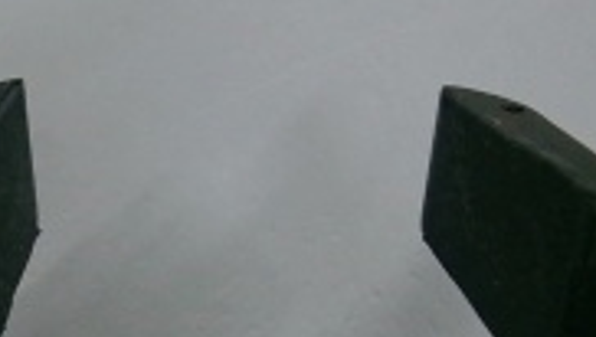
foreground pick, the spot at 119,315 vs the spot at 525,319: The spot at 525,319.
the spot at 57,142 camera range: 13.3 cm.
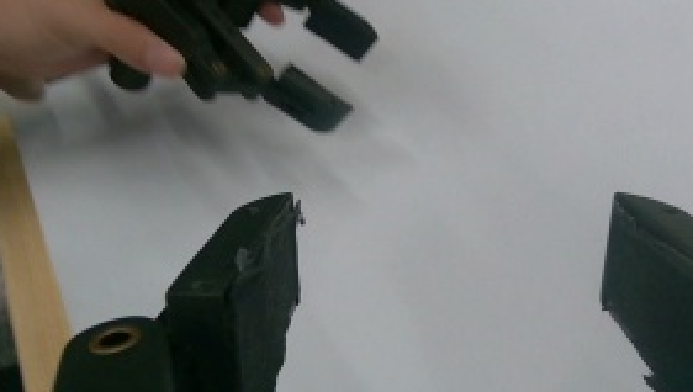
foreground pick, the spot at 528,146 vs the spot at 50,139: The spot at 528,146.
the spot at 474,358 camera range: 22.9 cm.
